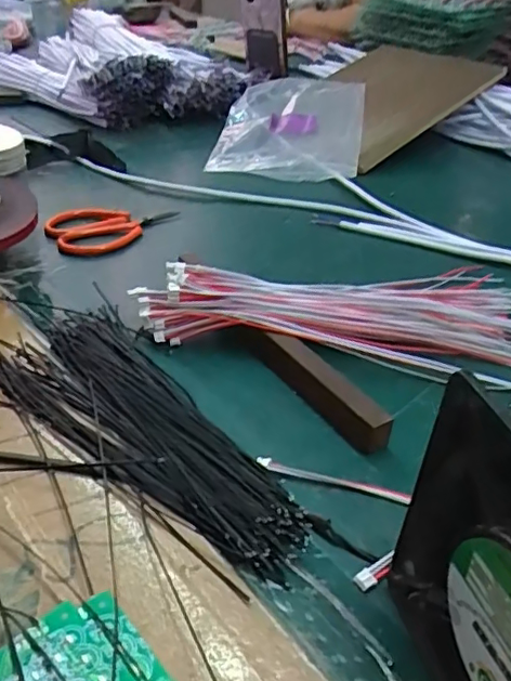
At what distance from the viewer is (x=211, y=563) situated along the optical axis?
0.27m

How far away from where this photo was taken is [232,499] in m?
0.28

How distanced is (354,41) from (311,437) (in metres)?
0.88

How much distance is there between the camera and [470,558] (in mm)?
201

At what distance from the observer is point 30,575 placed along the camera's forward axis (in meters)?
0.26

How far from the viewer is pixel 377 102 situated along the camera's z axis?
79.9 centimetres

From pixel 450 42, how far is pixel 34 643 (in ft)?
2.98

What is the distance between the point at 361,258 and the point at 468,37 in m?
0.56

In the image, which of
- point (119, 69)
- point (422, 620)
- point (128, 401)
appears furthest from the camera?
point (119, 69)

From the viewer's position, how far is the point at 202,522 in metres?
0.28

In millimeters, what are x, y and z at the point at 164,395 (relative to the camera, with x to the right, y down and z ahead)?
(-51, 31, 342)

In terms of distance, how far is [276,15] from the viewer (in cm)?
95.5

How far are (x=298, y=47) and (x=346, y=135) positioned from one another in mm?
678

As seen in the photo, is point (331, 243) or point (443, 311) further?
point (331, 243)

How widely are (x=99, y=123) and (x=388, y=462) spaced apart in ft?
2.11

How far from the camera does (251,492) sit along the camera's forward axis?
0.941ft

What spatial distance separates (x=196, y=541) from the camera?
272mm

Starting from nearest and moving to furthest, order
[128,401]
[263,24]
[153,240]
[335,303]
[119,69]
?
[128,401], [335,303], [153,240], [119,69], [263,24]

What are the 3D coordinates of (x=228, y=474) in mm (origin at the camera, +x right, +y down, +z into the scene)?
(-13, 65, 295)

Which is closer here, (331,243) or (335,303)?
(335,303)

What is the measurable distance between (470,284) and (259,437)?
23.8cm

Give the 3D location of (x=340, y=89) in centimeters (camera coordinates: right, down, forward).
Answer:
(11.2, -33.2, 80.7)

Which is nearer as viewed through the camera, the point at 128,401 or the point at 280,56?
the point at 128,401
